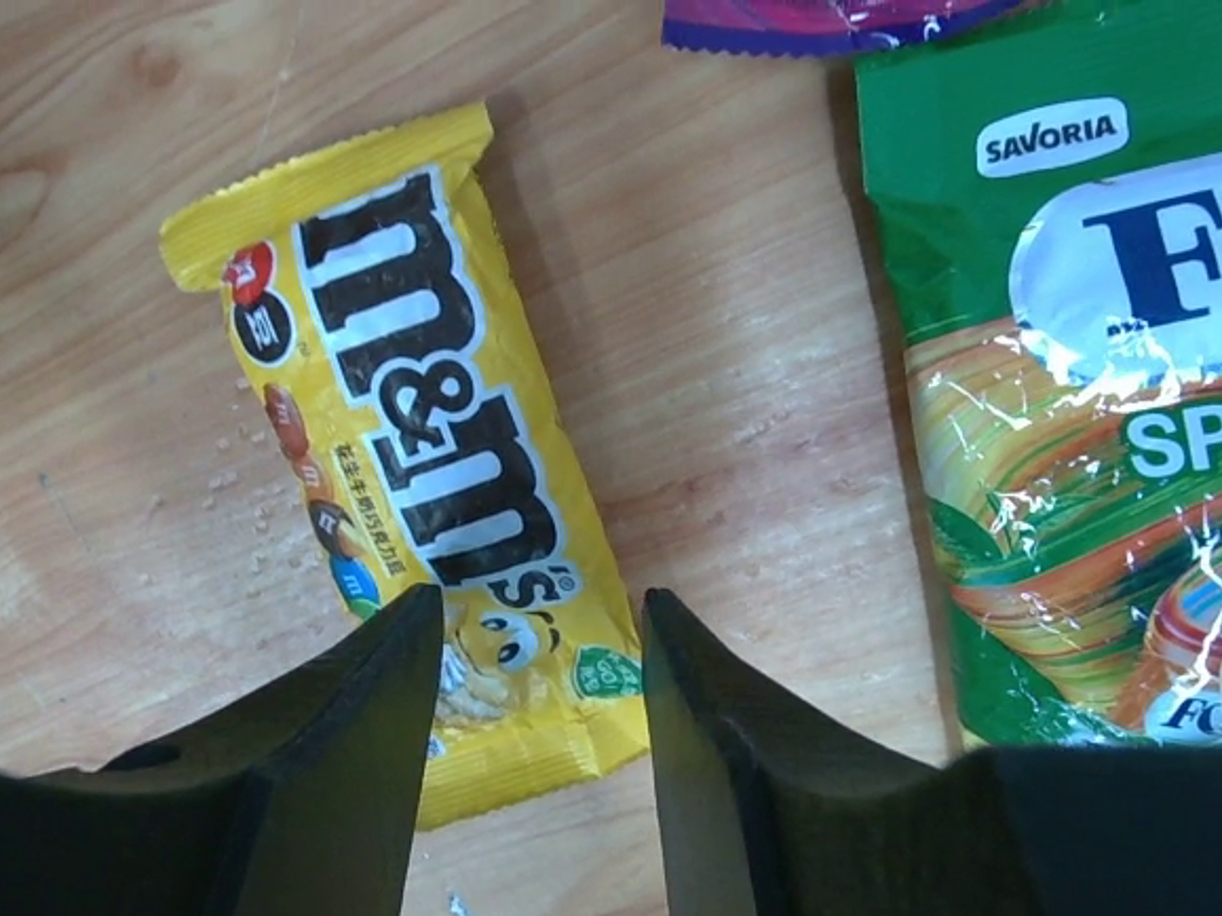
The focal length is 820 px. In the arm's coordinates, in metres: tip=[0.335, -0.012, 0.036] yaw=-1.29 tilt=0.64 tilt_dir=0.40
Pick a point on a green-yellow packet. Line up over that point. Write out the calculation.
Green-yellow packet: pixel (1087, 404)
Where the gripper would land: (541, 601)
Gap right in the picture: about 0.091 m
Gap up in the picture: about 0.038 m
Picture right, in the arm's axes = (cos(yaw), sin(yaw)) = (cos(-1.29), sin(-1.29)) = (0.277, -0.961)
Picture up, in the arm's axes = (-sin(yaw), cos(yaw)) = (0.961, 0.277)
Move = gap right * picture right + gap up * picture up = 0.091 * (0.277, -0.961) + 0.038 * (0.961, 0.277) = (0.062, -0.077) m
Goal = tip + move = (0.335, -0.012) + (0.062, -0.077) = (0.397, -0.089) m
Distance to move = sqrt(0.062^2 + (-0.077)^2) = 0.099 m
Lined up already (within 0.02 m)? 0.099 >= 0.02, so no
